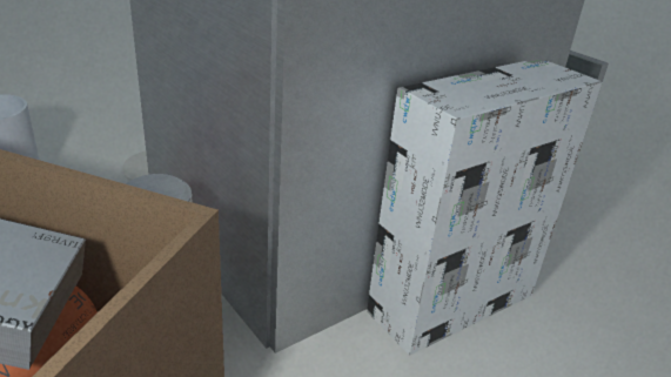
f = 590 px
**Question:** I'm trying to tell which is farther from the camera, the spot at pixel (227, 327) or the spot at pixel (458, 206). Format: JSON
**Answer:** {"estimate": "spot at pixel (227, 327)"}

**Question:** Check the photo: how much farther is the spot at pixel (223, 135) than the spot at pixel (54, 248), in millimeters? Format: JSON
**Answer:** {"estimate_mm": 95}

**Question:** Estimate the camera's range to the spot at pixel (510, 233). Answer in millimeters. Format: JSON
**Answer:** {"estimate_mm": 474}

